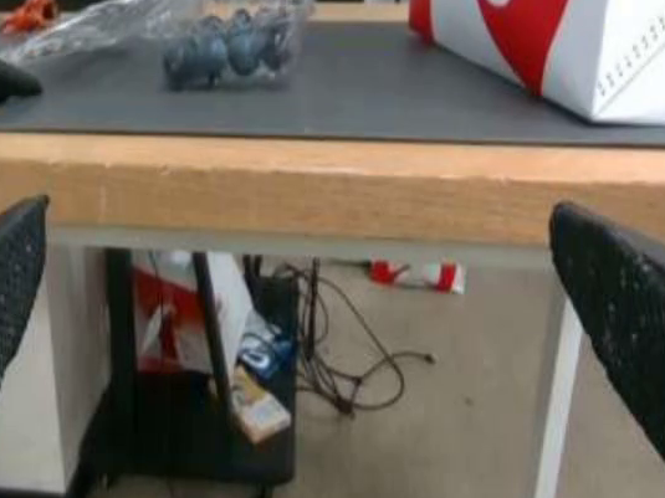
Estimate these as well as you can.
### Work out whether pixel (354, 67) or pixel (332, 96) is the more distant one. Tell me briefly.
The farther one is pixel (354, 67).

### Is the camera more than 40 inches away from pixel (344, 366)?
yes

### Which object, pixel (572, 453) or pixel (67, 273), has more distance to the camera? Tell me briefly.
Pixel (572, 453) is further.

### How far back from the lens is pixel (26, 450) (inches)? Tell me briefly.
It's 43.5 inches away.

